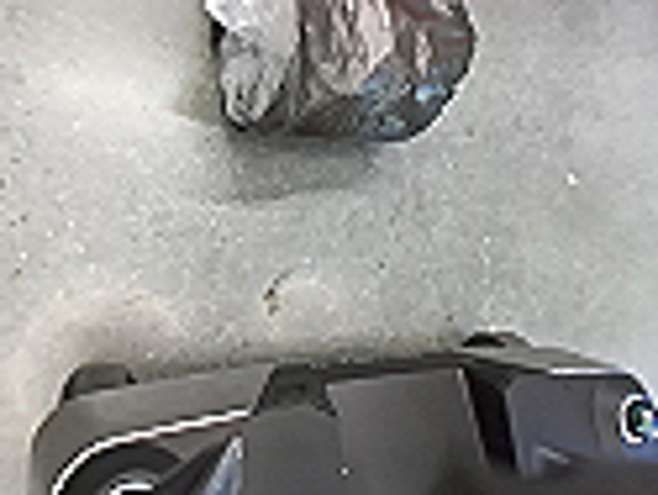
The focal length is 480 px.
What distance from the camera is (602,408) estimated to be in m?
0.566

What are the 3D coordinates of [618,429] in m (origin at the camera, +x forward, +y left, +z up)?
(0.566, -0.332, -0.209)

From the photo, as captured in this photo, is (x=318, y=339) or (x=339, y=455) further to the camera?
(x=318, y=339)

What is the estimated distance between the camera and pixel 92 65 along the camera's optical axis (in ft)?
2.062

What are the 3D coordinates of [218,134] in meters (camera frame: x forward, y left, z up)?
(0.692, 0.162, 0.166)

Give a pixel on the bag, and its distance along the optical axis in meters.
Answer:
(350,65), 0.556 meters

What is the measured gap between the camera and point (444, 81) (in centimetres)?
63.4

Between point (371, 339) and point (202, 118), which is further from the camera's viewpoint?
point (371, 339)

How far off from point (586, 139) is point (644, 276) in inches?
13.09

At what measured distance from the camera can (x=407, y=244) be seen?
82.4cm

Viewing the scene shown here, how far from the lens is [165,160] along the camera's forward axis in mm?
656

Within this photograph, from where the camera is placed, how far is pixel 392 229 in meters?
0.812

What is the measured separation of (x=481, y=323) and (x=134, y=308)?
597mm

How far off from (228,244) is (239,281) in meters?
0.055

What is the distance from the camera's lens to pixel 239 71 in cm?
66.3

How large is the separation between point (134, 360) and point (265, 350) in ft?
0.592

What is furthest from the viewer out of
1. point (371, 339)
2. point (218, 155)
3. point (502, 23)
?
point (502, 23)

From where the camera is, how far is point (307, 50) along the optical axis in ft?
1.729
